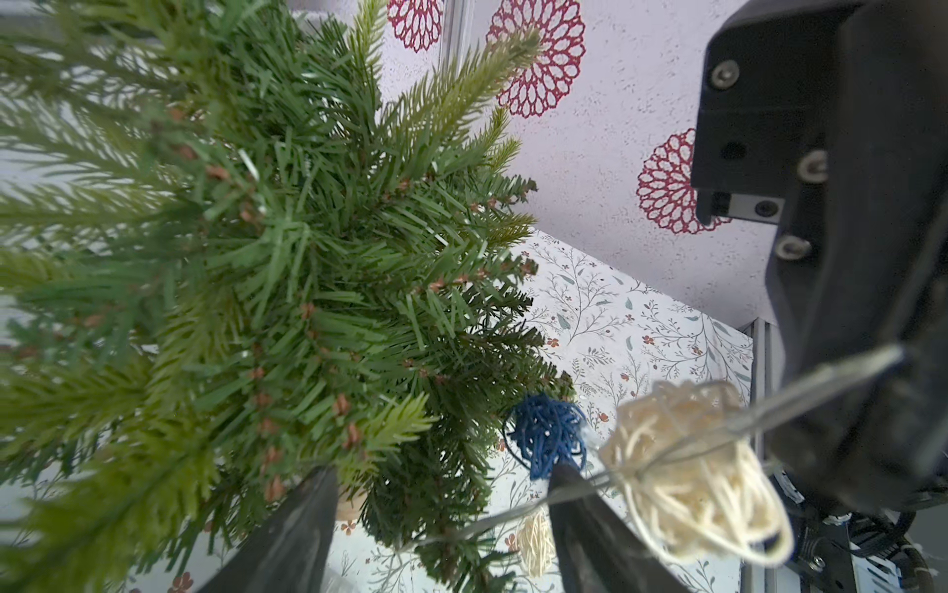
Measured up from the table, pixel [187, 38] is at 334 millimeters.
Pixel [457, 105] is 316 millimeters above the table.
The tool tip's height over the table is 256 millimeters.
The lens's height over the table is 358 millimeters.
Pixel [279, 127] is 314 millimeters above the table.
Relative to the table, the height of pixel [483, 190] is 289 millimeters.
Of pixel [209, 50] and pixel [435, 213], pixel [435, 213] is lower.
